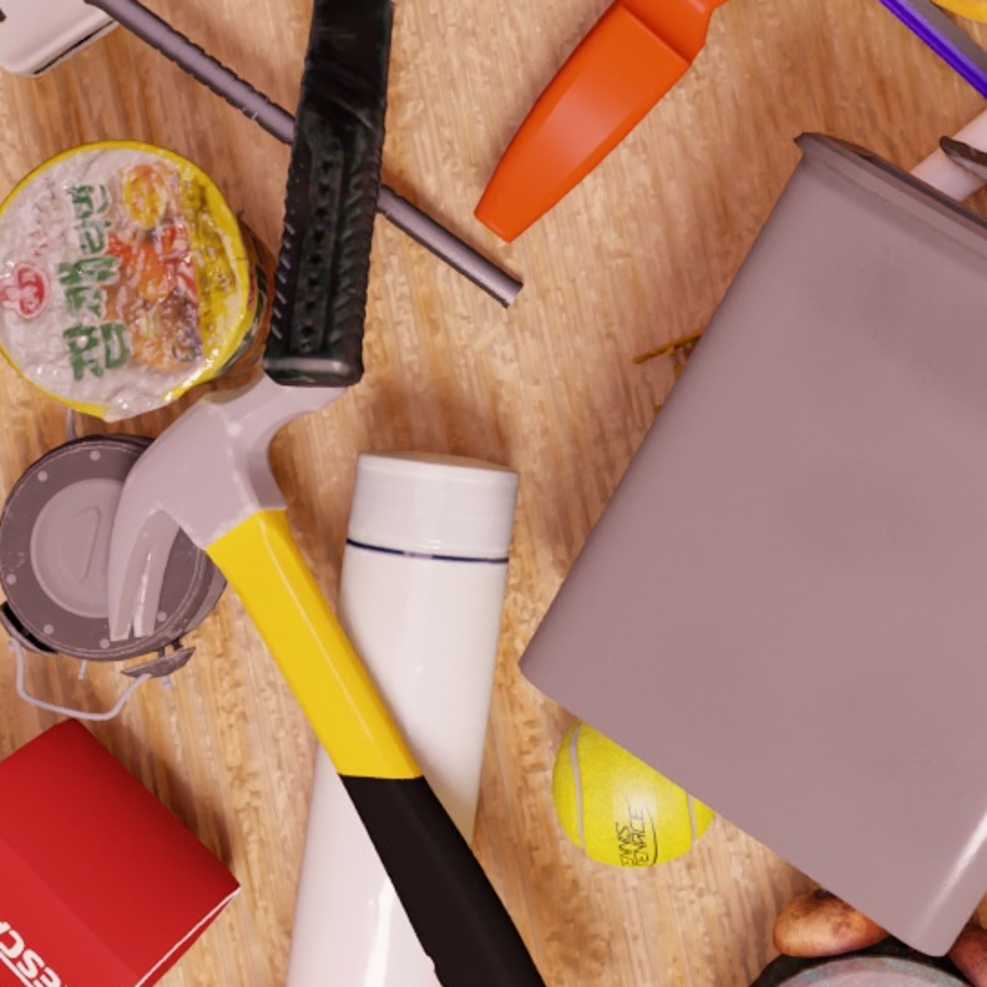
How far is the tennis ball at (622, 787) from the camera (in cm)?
64.9
